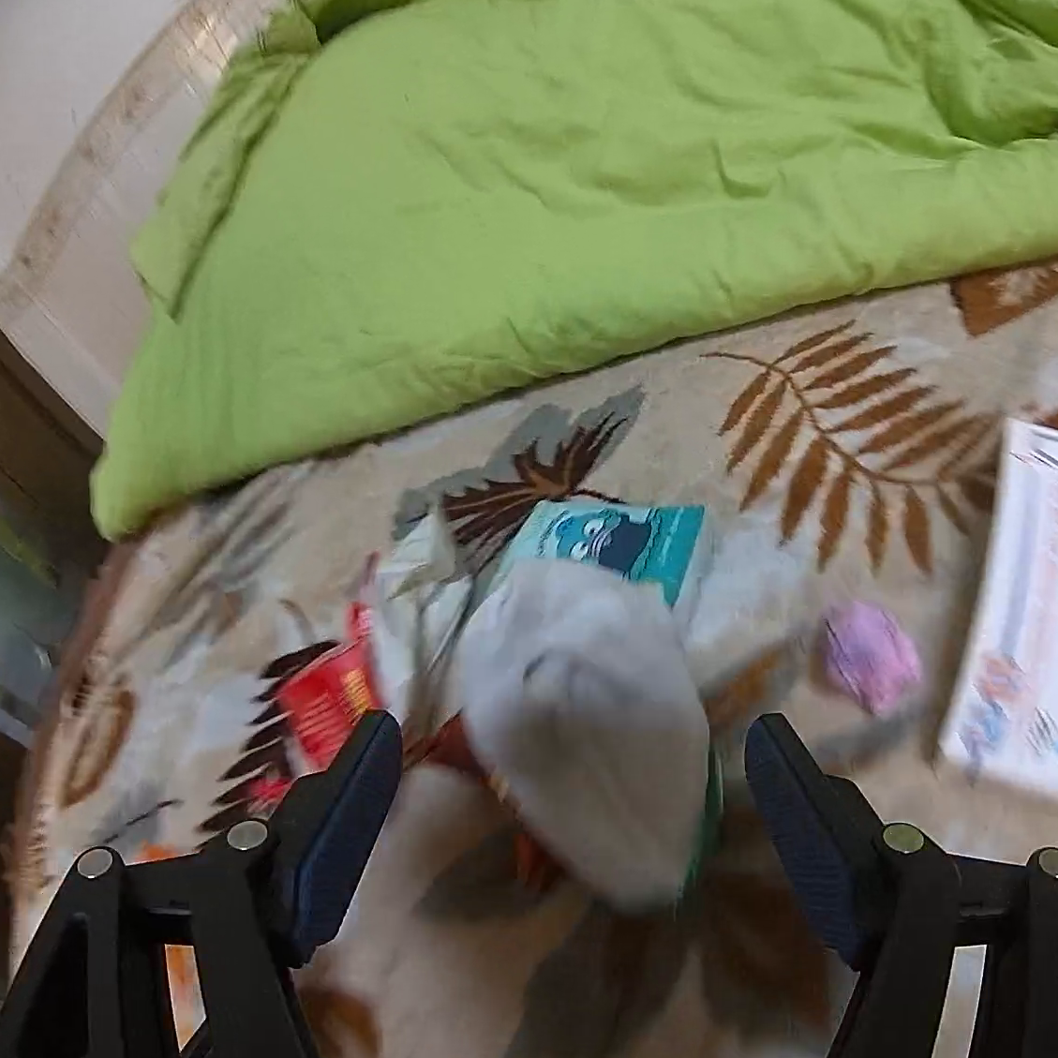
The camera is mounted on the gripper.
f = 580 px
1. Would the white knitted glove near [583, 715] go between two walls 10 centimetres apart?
yes
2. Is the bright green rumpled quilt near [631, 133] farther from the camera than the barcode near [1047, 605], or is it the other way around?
bright green rumpled quilt
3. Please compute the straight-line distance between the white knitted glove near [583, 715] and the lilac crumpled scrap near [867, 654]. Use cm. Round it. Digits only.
8
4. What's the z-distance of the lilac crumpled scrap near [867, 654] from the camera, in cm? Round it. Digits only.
14
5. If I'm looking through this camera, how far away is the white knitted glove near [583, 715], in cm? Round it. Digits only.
14
